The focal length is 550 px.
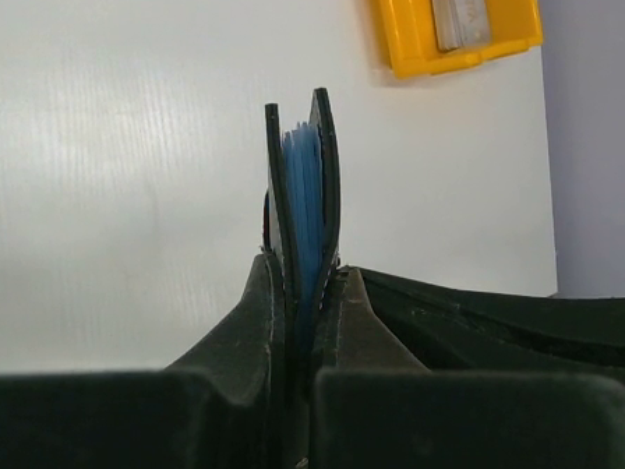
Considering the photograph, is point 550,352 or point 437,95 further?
point 437,95

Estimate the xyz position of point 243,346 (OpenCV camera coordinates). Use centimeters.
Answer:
(-1.1, 1.8, 8.8)

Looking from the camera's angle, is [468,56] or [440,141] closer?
[468,56]

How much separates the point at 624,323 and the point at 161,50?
337 mm

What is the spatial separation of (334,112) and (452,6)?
18.4 cm

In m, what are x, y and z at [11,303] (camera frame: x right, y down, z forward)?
(-0.171, 0.039, 0.321)

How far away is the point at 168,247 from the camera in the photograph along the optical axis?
1.243 ft

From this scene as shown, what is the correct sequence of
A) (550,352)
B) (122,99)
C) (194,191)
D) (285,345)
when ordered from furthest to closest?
(194,191) → (122,99) → (550,352) → (285,345)

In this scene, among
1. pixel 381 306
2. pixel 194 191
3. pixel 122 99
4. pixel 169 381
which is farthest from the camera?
pixel 194 191

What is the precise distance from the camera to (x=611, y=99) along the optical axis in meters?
0.664

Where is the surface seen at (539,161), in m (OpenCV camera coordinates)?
(0.297, -0.096, 0.693)

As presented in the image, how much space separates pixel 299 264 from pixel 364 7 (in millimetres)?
436

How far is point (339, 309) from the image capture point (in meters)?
0.104

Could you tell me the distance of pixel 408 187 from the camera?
0.532 m

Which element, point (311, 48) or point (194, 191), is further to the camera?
point (311, 48)

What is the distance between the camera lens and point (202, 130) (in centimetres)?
39.3

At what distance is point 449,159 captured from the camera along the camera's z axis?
0.574 meters

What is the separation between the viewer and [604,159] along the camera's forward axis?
2.244 ft

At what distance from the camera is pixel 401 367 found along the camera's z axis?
0.076 metres

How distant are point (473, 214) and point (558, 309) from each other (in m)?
0.480

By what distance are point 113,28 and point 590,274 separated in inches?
25.79

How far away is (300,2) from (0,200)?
273 millimetres

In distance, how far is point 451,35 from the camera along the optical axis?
0.536 metres
